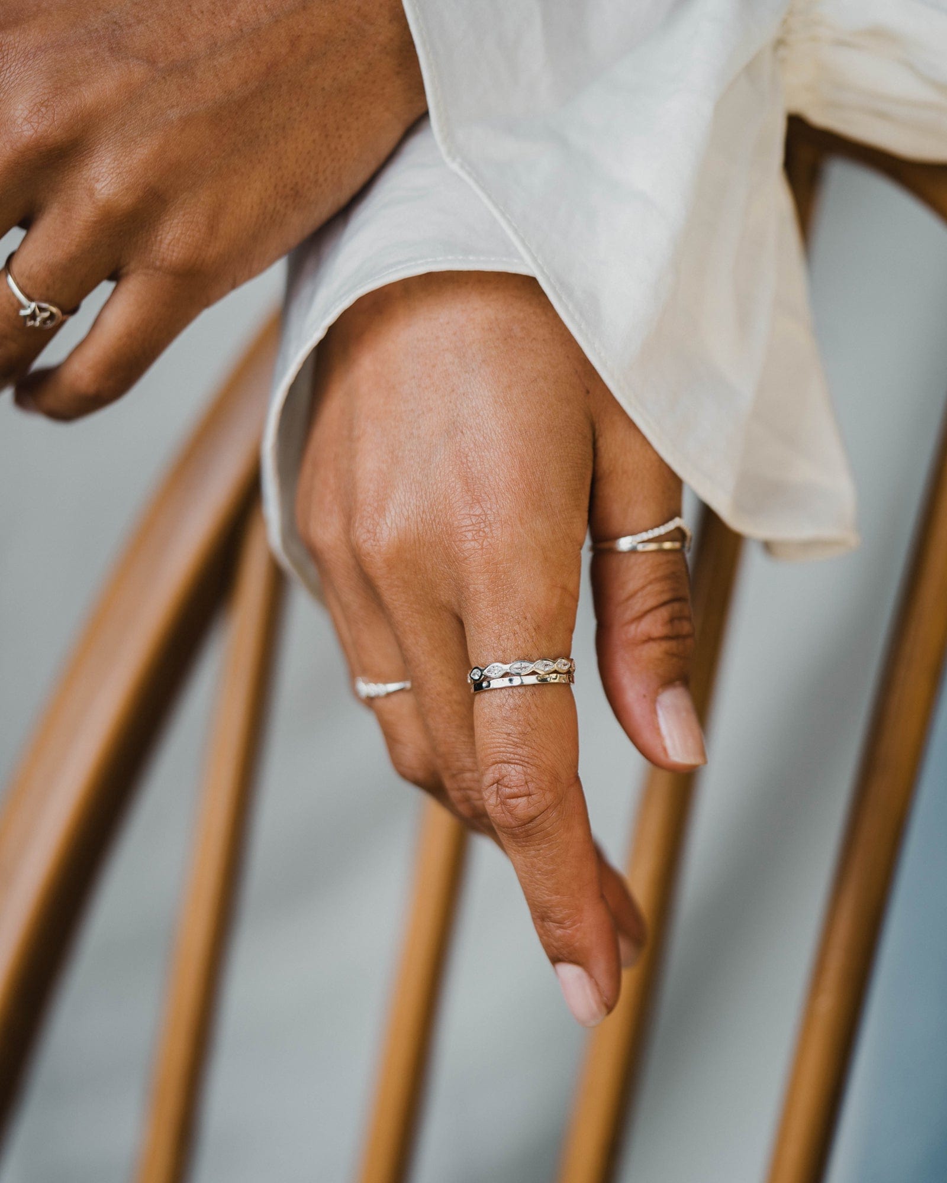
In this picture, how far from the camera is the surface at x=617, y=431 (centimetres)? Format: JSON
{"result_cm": 28.5}
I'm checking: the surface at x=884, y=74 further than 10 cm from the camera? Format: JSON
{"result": true}
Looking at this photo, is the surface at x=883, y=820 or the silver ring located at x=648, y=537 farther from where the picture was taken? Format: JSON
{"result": "surface at x=883, y=820"}
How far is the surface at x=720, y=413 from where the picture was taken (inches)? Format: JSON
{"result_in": 11.6}
